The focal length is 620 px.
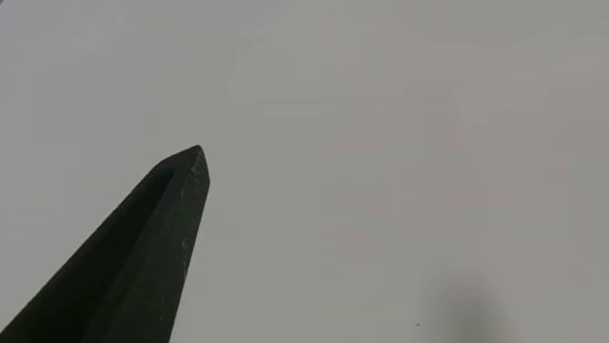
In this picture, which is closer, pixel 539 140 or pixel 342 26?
pixel 539 140

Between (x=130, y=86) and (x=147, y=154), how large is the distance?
2.02 inches

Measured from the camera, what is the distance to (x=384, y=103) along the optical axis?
263 millimetres

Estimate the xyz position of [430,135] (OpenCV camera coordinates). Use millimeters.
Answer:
(51, -14, 244)

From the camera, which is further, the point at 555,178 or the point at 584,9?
the point at 584,9

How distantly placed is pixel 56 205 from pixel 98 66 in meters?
0.090

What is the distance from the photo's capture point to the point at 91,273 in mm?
89

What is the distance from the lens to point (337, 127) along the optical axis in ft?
0.847

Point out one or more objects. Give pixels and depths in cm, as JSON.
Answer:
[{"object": "table", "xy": [442, 71], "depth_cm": 26.9}]

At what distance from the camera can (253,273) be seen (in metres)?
0.216

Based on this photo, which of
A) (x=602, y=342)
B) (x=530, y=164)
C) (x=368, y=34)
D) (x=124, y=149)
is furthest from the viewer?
(x=368, y=34)

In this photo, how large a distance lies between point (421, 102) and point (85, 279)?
0.633 ft

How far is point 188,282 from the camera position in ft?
0.721

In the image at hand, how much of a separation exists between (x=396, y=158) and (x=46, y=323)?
17.4 cm

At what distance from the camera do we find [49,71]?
1.066ft

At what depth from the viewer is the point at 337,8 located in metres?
0.317

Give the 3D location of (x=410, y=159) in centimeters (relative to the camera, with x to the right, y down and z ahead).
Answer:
(4.2, -0.5, 23.8)

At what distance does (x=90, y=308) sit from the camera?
0.275ft
